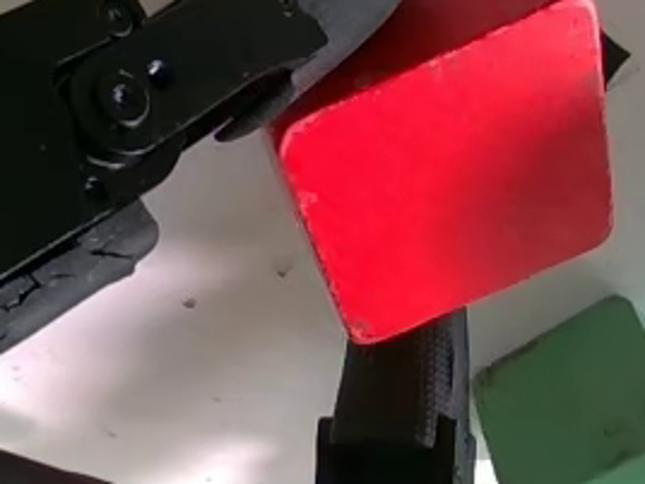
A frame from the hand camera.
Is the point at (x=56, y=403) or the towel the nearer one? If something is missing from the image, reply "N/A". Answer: N/A
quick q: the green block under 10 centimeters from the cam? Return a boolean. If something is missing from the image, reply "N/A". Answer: false
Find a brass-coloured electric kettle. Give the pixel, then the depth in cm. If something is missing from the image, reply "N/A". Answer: N/A
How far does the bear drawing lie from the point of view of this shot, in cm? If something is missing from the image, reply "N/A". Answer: N/A
